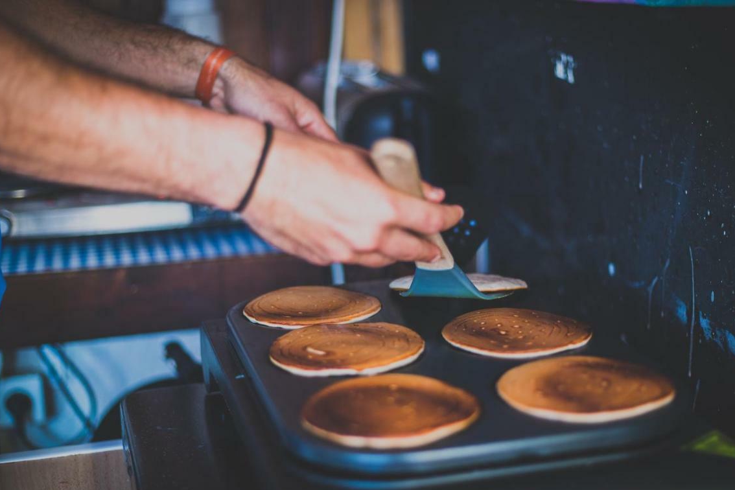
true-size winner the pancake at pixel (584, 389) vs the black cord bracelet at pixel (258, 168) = The pancake
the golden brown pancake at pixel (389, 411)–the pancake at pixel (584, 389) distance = 12.6 cm
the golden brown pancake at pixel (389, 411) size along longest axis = 11.1 cm
